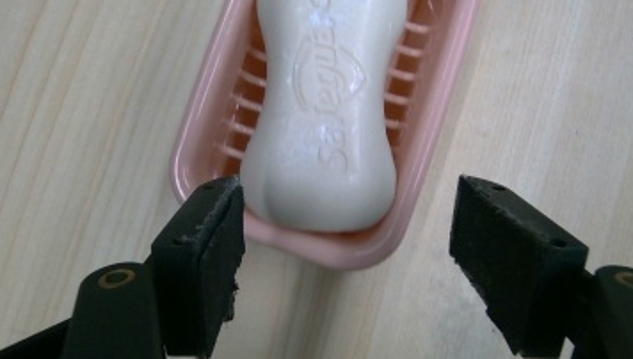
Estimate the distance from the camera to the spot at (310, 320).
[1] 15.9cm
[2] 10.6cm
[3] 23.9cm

1

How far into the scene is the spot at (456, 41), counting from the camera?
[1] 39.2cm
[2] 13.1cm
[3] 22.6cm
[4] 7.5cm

2

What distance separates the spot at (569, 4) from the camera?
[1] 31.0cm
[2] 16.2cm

2

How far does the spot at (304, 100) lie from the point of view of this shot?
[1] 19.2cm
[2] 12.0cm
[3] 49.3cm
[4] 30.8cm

2

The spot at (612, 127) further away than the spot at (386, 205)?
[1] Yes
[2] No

1

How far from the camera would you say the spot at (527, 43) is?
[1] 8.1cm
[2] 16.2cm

2

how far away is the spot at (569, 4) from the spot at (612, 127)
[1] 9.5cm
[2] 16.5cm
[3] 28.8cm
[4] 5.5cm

4

